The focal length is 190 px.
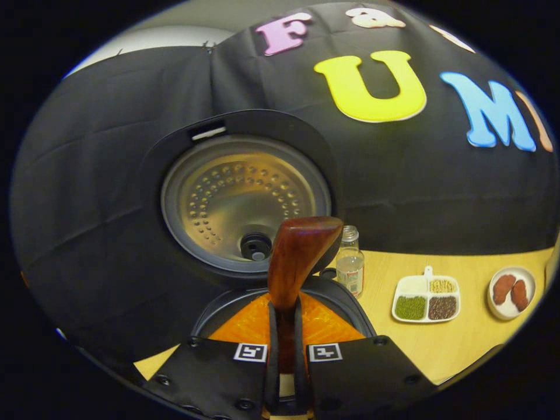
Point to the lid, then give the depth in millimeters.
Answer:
(243,195), 242 millimeters

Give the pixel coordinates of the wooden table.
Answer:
(465, 345)

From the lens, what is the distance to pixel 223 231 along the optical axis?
0.270 m

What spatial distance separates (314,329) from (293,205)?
18.8 centimetres

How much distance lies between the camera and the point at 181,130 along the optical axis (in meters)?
0.160

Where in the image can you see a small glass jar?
(349, 265)

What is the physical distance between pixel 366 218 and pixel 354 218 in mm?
43

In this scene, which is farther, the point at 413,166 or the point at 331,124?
the point at 331,124

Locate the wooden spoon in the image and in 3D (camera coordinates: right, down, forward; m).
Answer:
(299, 256), at (0.010, 0.026, 0.090)

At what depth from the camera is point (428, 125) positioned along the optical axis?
1.289ft

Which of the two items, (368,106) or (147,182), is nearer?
(147,182)

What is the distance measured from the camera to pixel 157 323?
0.557 metres

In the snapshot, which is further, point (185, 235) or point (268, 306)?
point (185, 235)

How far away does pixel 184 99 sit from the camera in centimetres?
71.3

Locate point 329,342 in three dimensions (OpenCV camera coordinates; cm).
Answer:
(2.5, 7.6, 7.0)

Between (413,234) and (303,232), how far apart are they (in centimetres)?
64.4

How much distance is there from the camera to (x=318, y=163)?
207mm

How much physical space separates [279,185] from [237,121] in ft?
0.343

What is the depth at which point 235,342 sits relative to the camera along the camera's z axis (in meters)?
0.071

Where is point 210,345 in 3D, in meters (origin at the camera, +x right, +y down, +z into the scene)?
(-0.034, 0.071, 0.061)

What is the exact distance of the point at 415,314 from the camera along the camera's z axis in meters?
0.246
